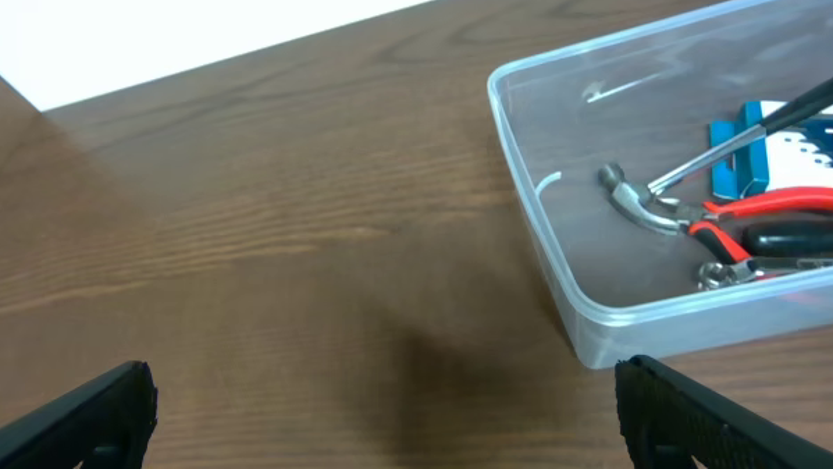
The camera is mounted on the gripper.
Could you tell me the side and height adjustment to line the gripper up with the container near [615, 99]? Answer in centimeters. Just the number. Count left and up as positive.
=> [-15.4, 0.8]
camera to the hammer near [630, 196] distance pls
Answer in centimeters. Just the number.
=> 30.9
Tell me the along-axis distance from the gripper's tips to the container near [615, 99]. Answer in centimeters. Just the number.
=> 25.7
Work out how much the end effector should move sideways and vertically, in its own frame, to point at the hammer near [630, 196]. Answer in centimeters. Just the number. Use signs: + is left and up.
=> [-15.8, -5.0]
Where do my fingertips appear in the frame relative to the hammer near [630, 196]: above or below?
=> below
